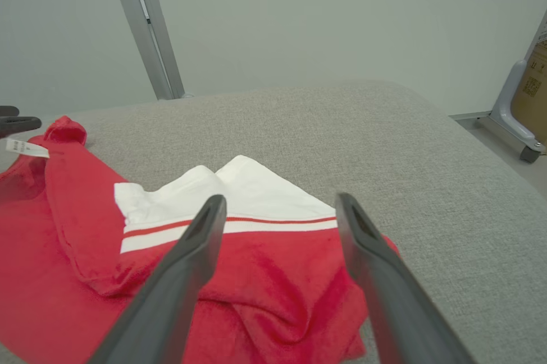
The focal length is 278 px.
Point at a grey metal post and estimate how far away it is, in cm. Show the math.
Location: (149, 40)
Edge pixels: (136, 42), (167, 32)
Apparent size = √((167 - 136)² + (42 - 32)²) = 33 px
Real size ≈ 6.9 cm
Distance from the camera = focal length · real size / apparent size = 278 · 6.9 / 33 = 58.1 cm
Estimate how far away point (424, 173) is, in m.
0.252
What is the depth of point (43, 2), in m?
0.492
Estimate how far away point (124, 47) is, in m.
0.571
